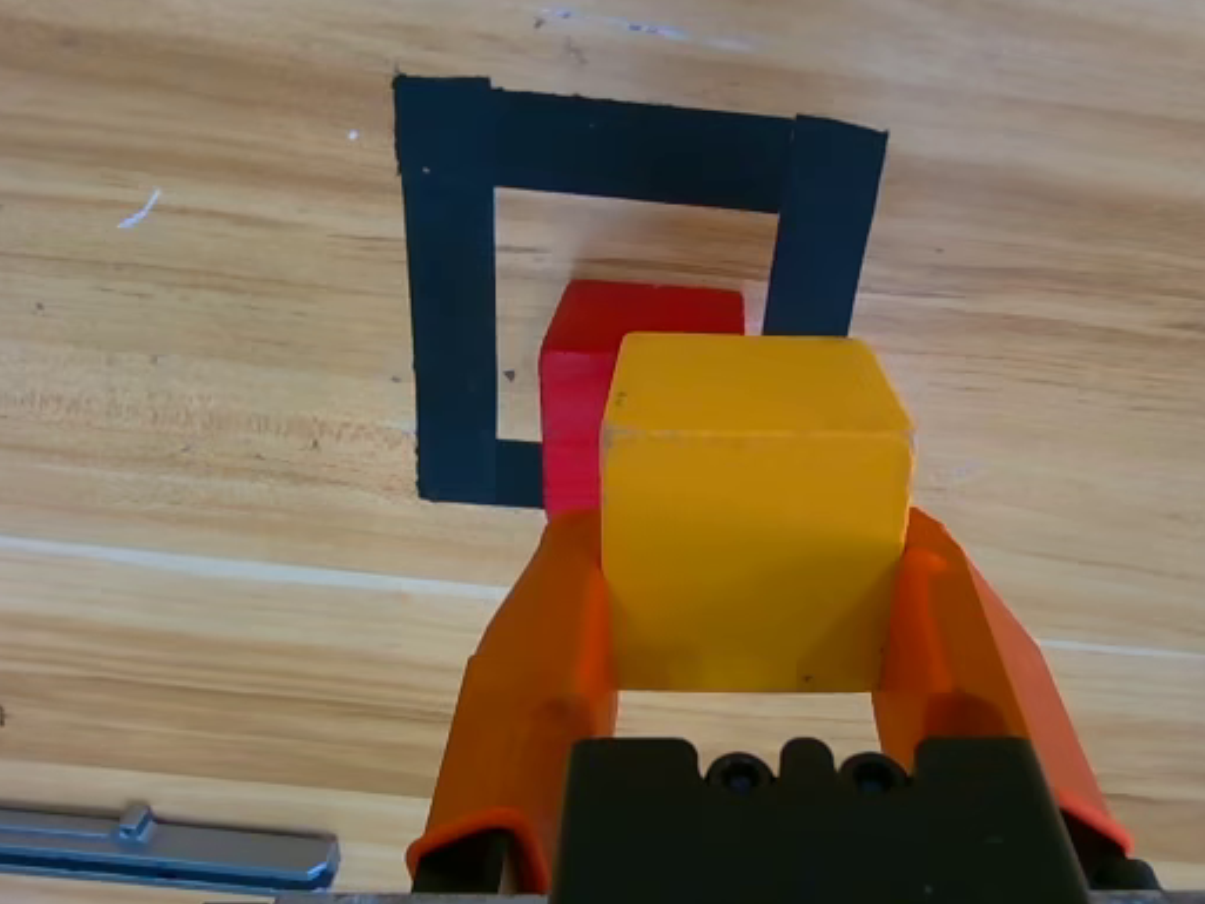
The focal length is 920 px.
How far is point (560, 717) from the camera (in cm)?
10.0
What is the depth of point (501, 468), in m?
0.236
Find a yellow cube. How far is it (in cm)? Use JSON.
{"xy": [757, 454], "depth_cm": 11.7}
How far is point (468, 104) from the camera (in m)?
0.190
